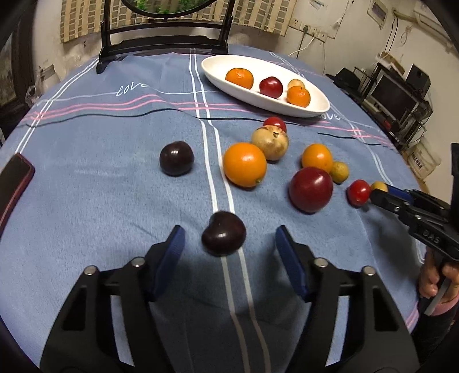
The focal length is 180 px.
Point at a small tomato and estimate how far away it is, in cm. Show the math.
Location: (275, 123)
Opposite edges: (265, 119), (286, 126)
Size in pixels = sqrt((286 - 265)^2 + (126 - 119)^2) = 22 px
Physical size ≈ 2.6 cm
Depth = focal length * physical size / size in pixels = 180 * 2.6 / 22 = 21.3 cm
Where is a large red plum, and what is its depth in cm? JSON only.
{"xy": [311, 189], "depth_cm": 13.6}
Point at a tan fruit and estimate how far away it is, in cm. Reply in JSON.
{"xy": [270, 142], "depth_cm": 16.8}
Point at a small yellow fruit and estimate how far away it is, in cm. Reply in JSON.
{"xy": [379, 186], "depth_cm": 15.8}
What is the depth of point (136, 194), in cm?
13.1
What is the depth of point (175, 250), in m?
0.10
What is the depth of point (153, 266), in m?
0.07
